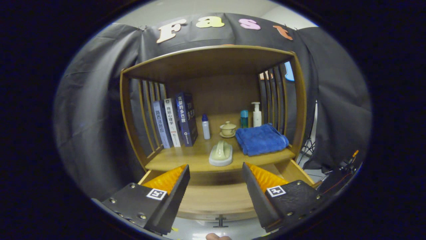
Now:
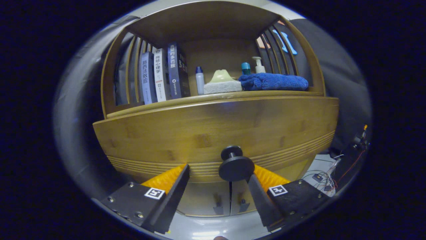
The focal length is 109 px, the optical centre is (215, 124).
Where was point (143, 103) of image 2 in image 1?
[163, 148]
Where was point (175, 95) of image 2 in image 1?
[187, 144]
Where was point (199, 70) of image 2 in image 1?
[204, 119]
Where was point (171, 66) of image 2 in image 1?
[182, 120]
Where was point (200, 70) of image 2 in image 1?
[205, 118]
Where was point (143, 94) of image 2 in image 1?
[162, 140]
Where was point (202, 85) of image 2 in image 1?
[207, 132]
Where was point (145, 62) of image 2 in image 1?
[158, 112]
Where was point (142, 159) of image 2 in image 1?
hidden
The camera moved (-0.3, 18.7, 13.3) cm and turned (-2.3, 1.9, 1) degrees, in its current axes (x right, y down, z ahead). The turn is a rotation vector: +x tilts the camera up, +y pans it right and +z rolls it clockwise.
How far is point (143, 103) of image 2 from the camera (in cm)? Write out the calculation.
Same point in image 1: (163, 148)
Lens distortion: too large to triangulate
Depth ≈ 31.0 cm
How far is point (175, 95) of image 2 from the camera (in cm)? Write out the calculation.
Same point in image 1: (187, 144)
Lens distortion: too large to triangulate
Depth ≈ 32.4 cm
